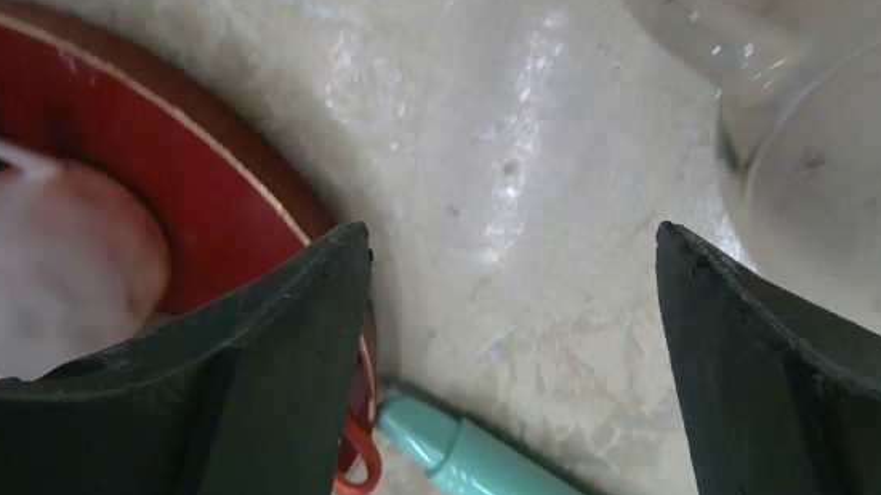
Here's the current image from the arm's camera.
Compared with the jaws, is the mug at (12, 282) on the left or the right?
left
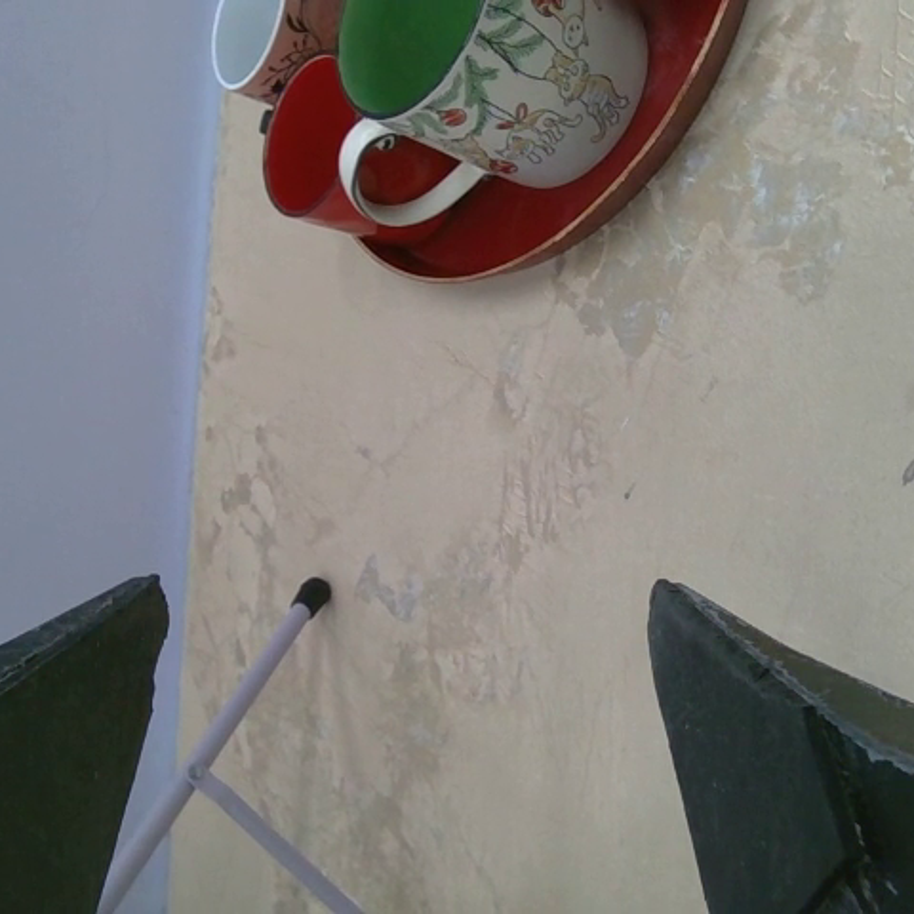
Compared with the jaws, is the green-lined mug on the left or the right?
right
